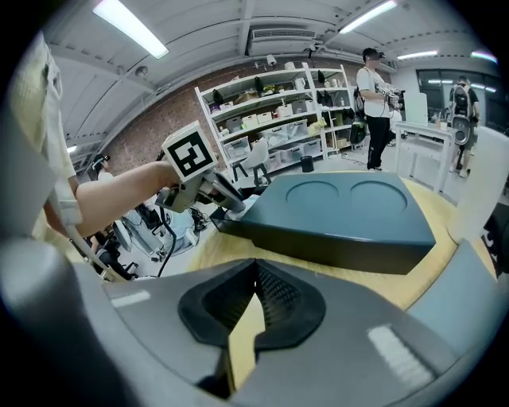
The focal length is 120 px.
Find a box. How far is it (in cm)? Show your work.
Position in the image: (237, 149)
Opposite edges: (227, 153), (249, 144)
Span in the image = √((249 − 227)² + (153 − 144)²) = 24 px
Real span ≈ 39.4 cm
Depth = focal length × real span / span in the image = 120 × 39.4 / 24 = 197.0 cm
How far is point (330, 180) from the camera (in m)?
0.19
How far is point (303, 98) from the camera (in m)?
2.02
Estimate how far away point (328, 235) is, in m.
0.11
